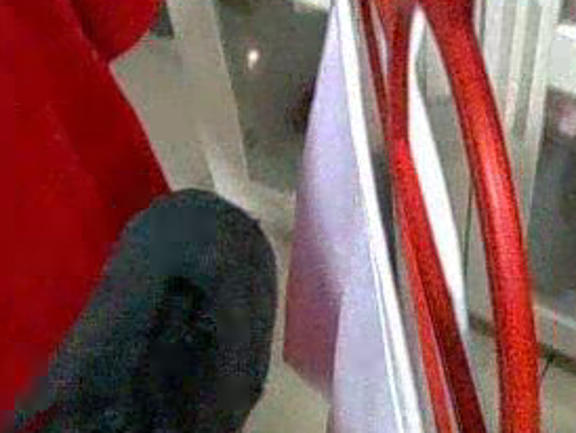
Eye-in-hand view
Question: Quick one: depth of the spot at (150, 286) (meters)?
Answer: 0.080 m

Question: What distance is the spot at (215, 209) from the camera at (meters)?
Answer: 0.094 m

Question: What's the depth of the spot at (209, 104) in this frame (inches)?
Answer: 39.8 in

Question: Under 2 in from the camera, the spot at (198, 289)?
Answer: No

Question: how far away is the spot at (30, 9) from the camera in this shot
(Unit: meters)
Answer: 0.322 m

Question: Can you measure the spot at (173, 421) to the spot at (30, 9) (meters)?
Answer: 0.280 m

